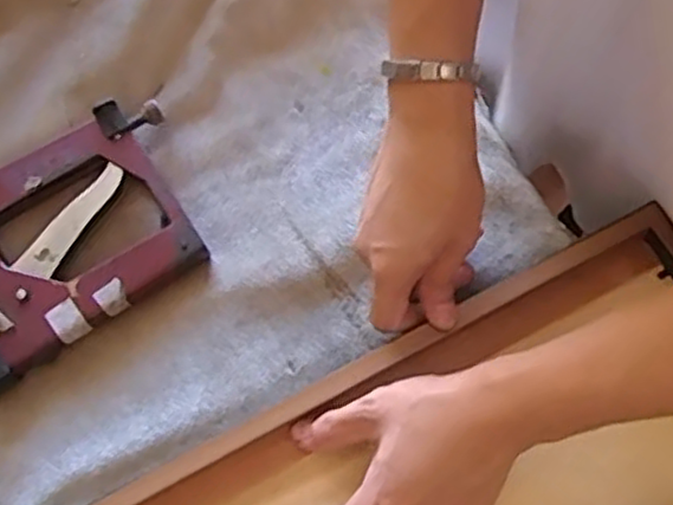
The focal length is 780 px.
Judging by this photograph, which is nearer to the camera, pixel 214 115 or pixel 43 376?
pixel 43 376

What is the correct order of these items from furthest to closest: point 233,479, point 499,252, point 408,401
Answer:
point 499,252, point 233,479, point 408,401

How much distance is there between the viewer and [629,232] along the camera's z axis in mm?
489

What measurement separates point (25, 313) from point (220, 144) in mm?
166

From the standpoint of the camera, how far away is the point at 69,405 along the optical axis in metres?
0.478

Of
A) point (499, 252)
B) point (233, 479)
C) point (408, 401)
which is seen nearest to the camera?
point (408, 401)

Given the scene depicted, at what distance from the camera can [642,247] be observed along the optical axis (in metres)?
0.498

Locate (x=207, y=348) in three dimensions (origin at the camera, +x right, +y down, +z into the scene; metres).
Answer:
(-0.081, 0.060, 0.491)

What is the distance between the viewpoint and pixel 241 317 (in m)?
0.494

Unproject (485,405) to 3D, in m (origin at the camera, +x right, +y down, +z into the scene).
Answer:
(0.075, 0.076, 0.392)

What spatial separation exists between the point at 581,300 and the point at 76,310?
0.313 m

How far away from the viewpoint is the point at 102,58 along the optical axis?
533 millimetres

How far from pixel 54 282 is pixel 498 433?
0.283 metres

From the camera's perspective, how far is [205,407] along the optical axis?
1.577 feet

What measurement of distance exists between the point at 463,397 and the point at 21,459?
0.879 feet

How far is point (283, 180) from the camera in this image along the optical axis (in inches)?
20.71

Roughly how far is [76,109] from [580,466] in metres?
0.393

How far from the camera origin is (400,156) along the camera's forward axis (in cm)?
42.4

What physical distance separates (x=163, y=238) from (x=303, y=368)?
4.73 inches

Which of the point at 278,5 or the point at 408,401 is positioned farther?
the point at 278,5

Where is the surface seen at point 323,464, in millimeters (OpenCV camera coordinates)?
(-8, 125, 461)

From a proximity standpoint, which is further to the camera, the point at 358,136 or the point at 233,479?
the point at 358,136

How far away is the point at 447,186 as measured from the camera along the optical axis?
420mm
